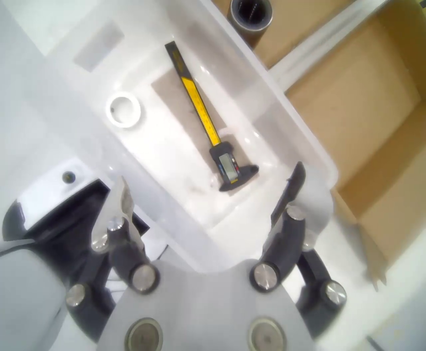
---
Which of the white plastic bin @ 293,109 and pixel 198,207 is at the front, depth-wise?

The white plastic bin @ 293,109

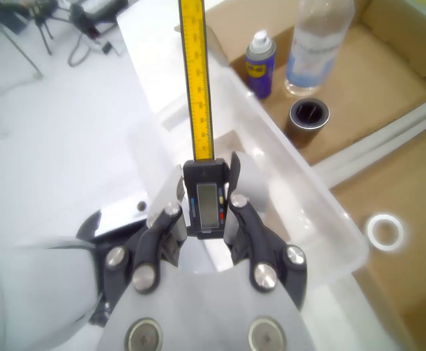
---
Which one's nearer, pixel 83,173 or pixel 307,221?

Pixel 307,221

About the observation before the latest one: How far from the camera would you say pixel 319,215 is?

Approx. 8.0cm

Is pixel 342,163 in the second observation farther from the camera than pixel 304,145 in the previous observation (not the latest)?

Yep

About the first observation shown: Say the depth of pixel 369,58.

Approx. 25.2cm

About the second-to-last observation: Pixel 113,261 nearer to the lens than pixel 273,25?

Yep

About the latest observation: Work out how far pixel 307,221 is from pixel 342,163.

Approx. 10.8cm

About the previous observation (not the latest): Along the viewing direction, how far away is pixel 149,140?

Approx. 24.9cm

